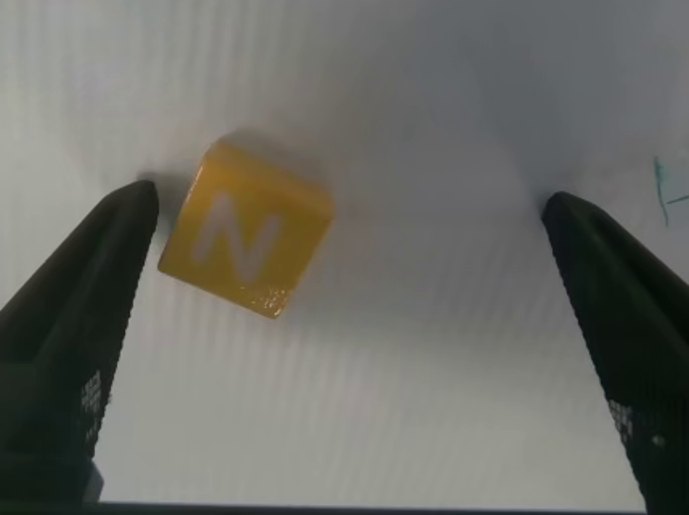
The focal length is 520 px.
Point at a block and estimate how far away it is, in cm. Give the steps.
Position in the image: (254, 218)
Opposite edges: (221, 295), (276, 167)
Size in pixels = sqrt((276 - 221)^2 + (295 - 167)^2) = 139 px
Physical size ≈ 3.0 cm
Depth = focal length * physical size / size in pixels = 520 * 3.0 / 139 = 11.2 cm
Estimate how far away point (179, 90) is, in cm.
11.0
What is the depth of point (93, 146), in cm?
11.5
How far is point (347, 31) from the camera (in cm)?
10.6
